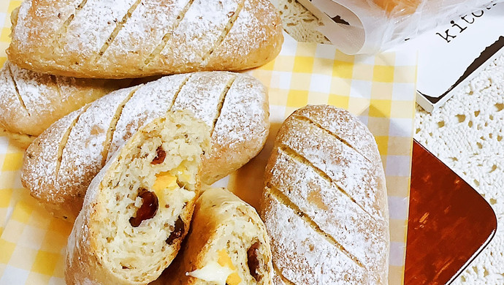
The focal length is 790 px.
- How far is the bread loaf near <131, 111> to the spot at <19, 133>?
A: 14.6 cm
B: 8.5 cm
C: 24.9 cm
- B
- How far is the spot at <279, 108> to the spot at <120, 61>?
A: 11.3 cm
B: 3.3 cm
C: 6.1 cm
D: 1.8 cm
- A
- distance camera the bread loaf near <131, 111>
A: 27.2 cm
B: 50.7 cm
C: 94.6 cm
- B
- How far back from the lens is the spot at <120, 23>?
A: 29.1 cm
B: 16.3 cm
C: 51.8 cm
- C
- how far away is the spot at <120, 61> from the camera in this shot
A: 52.1 cm
B: 36.4 cm
- A
- distance camera the spot at <279, 108>
A: 54.8 cm
B: 80.5 cm
C: 118.4 cm
- A
- What's the distance to the spot at <19, 133> from the camera position?
A: 213.1 cm
B: 53.4 cm
C: 106.7 cm
- B
